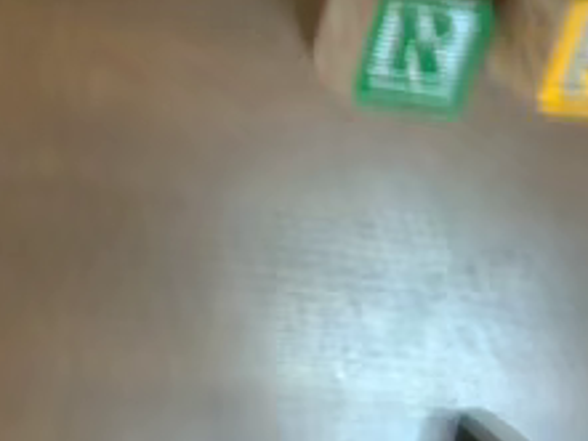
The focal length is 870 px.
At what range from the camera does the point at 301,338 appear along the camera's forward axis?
297 mm

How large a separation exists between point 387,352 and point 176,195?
98mm

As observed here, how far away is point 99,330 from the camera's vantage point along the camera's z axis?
0.27 metres

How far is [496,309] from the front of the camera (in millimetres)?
311

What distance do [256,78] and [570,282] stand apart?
0.14 metres

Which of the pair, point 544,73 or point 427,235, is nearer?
point 544,73

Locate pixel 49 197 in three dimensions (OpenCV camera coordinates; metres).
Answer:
(-0.072, -0.006, 0.246)

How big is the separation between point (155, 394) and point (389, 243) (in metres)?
0.09

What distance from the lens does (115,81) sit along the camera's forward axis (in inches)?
9.19

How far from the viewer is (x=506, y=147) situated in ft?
0.92

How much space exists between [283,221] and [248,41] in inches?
2.37

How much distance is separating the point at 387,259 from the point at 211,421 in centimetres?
8.3

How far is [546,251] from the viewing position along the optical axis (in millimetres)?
304

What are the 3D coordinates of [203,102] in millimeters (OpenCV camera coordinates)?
(-26, -34, 244)

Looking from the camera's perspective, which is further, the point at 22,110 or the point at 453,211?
the point at 453,211

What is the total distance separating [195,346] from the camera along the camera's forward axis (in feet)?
0.94

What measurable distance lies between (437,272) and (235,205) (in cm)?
7.4

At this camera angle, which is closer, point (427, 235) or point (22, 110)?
point (22, 110)

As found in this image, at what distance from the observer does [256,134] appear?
0.25m

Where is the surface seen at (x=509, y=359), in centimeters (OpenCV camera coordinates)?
(7.2, 4.8, 32.4)

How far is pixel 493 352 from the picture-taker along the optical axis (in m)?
0.32
